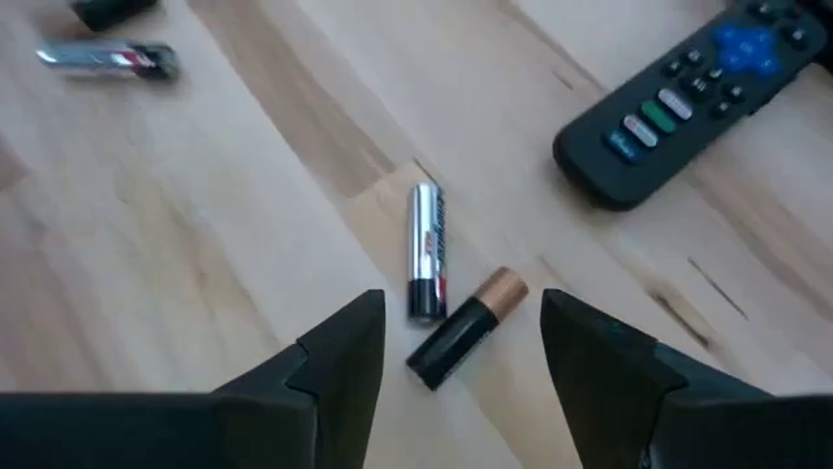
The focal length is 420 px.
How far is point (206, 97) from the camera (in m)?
0.184
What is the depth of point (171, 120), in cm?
17.9
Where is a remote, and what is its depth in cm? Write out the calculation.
Pixel: (683, 100)
Edge pixels: (661, 59), (720, 135)
Span in the image = √((720 − 661)² + (135 − 59)²) = 96 px
Actual span ≈ 3.9 cm
Depth = focal length × actual span ÷ span in the image = 420 × 3.9 ÷ 96 = 17.1 cm
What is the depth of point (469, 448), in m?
0.140
